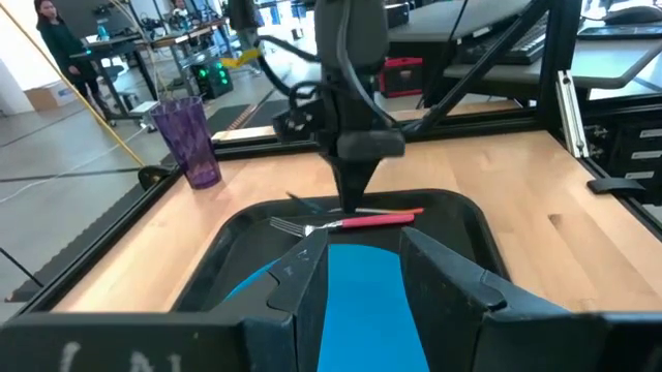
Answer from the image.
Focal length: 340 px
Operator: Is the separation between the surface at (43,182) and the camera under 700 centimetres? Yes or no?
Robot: yes
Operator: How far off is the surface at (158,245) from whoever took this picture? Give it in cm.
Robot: 51.1 centimetres
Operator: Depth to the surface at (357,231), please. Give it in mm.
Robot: 457 millimetres
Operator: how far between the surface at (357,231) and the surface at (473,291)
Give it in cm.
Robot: 39.4 centimetres
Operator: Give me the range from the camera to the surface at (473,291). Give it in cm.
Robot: 6.5 centimetres
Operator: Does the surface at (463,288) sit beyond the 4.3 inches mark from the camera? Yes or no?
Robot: no
